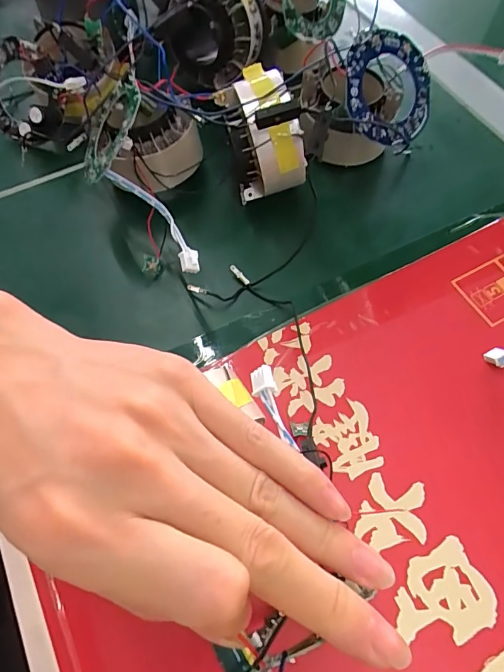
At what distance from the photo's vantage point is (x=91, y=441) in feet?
0.393

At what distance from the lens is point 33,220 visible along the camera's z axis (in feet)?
0.990

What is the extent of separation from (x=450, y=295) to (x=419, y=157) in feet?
0.384

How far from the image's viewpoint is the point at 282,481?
145 mm

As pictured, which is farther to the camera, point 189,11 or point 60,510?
point 189,11

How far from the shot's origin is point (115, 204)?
0.303 metres

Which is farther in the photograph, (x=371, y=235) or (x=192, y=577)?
(x=371, y=235)

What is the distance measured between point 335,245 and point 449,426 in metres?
0.127

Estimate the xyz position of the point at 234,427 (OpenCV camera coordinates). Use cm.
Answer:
(-0.6, 3.0, 14.5)

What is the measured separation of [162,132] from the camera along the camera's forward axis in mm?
265

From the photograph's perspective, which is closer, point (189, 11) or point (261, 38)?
point (189, 11)

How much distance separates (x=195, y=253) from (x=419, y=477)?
158mm

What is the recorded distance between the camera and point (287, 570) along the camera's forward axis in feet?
0.409

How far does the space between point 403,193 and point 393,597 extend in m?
0.245

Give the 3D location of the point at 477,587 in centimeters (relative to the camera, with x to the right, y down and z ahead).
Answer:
(10.1, 11.3, 19.6)

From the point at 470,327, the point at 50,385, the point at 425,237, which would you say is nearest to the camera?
the point at 50,385

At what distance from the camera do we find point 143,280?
0.292 metres

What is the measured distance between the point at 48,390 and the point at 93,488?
0.039 m

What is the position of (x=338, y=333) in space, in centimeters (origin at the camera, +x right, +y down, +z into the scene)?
(5.1, -0.2, 25.3)

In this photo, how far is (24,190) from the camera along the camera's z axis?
1.006ft

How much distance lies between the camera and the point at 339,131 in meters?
0.283

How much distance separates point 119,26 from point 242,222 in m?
0.199

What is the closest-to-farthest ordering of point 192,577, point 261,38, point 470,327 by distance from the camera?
point 192,577 → point 470,327 → point 261,38
